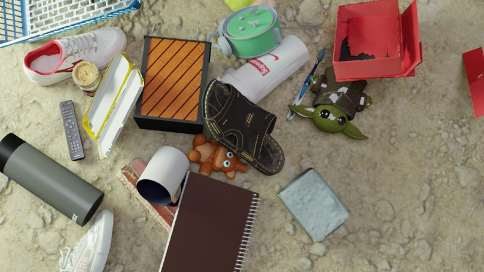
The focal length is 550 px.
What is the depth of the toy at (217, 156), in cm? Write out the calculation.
Edge pixels: (195, 136), (245, 172)
Physical size across the line of sight ≈ 13.2 cm
Size in pixels = sqrt((245 - 195)^2 + (172 - 136)^2) = 62 px
Depth = focal length * physical size / size in pixels = 550 * 13.2 / 62 = 117.1 cm
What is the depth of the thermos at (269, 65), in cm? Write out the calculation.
Edge pixels: (236, 89), (306, 46)
Physical size across the line of sight ≈ 17.8 cm
Size in pixels = sqrt((306 - 236)^2 + (89 - 46)^2) = 82 px
Depth = focal length * physical size / size in pixels = 550 * 17.8 / 82 = 119.4 cm
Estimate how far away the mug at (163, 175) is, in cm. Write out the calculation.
Edge pixels: (181, 151), (149, 202)
Physical size across the line of sight ≈ 12.5 cm
Size in pixels = sqrt((181 - 149)^2 + (202 - 151)^2) = 60 px
Depth = focal length * physical size / size in pixels = 550 * 12.5 / 60 = 114.6 cm
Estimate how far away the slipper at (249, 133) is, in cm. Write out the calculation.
Edge pixels: (203, 101), (284, 158)
Physical size across the line of sight ≈ 20.0 cm
Size in pixels = sqrt((284 - 203)^2 + (158 - 101)^2) = 99 px
Depth = focal length * physical size / size in pixels = 550 * 20.0 / 99 = 111.1 cm
